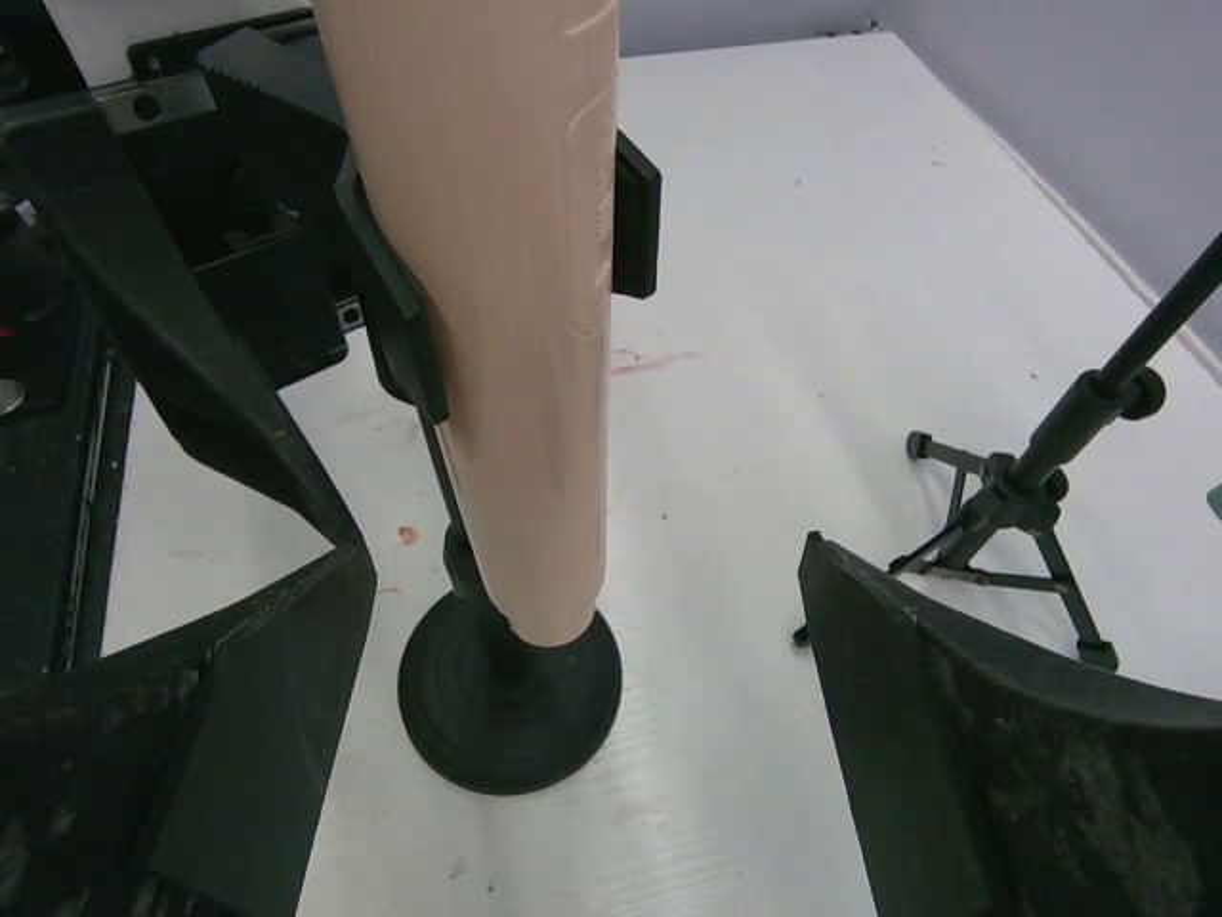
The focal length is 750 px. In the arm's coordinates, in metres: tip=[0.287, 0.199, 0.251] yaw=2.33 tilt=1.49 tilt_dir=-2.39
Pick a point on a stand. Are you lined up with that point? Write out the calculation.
Stand: at (1020, 495)
Going straight down, the gripper lands at: (573, 809)
Error right in the picture ~ 0.194 m
Error up in the picture ~ 0.108 m
Picture right, in the arm's axes = (cos(yaw), sin(yaw)) = (cos(2.33), sin(2.33)) = (-0.688, 0.725)
Picture up, in the arm's axes = (-sin(yaw), cos(yaw)) = (-0.725, -0.688)
Move = error right * picture right + error up * picture up = 0.194 * (-0.688, 0.725) + 0.108 * (-0.725, -0.688) = (-0.212, 0.066) m
New position = tip + move = (0.287, 0.199) + (-0.212, 0.066) = (0.075, 0.265) m
Length of the move = sqrt((-0.212)**2 + 0.066**2) = 0.222 m
Lined up (within 0.02 m)? 0.222 >= 0.02, so no
